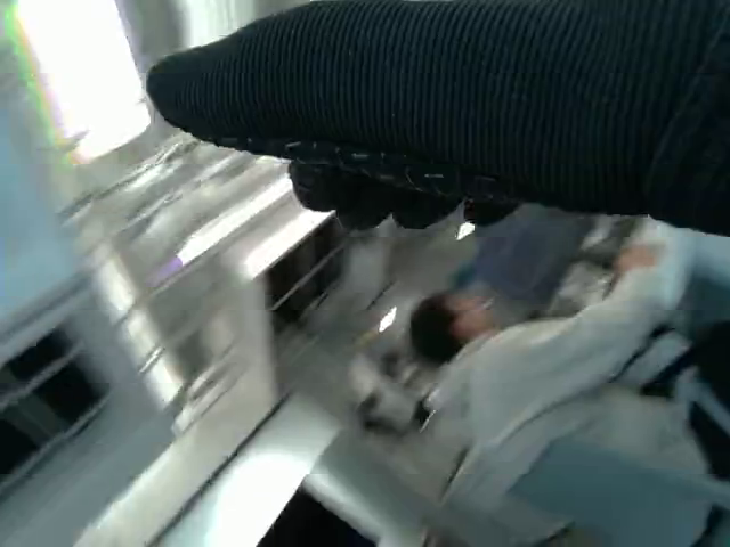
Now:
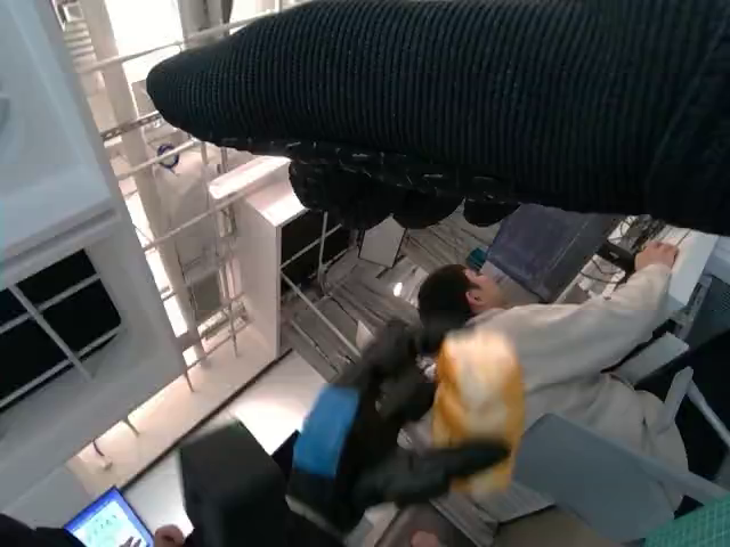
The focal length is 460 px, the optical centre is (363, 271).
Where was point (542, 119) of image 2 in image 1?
on the gripper
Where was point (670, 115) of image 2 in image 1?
on the gripper
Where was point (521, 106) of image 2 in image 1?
on the gripper
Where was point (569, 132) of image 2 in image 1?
on the gripper
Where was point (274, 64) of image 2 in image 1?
on the gripper
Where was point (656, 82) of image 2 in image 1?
on the gripper
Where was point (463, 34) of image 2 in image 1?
on the gripper
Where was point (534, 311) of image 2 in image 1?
[527, 332]
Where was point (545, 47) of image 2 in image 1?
on the gripper
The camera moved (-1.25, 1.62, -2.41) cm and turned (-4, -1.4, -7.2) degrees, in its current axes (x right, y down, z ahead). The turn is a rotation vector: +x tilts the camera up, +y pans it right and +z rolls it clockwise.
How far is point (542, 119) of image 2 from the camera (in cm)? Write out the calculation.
Same point in image 1: it moves with the camera, so can't triangulate
Estimated depth ≈ 7.1 cm
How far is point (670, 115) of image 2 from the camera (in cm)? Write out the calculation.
Same point in image 1: it moves with the camera, so can't triangulate
Estimated depth ≈ 6.5 cm
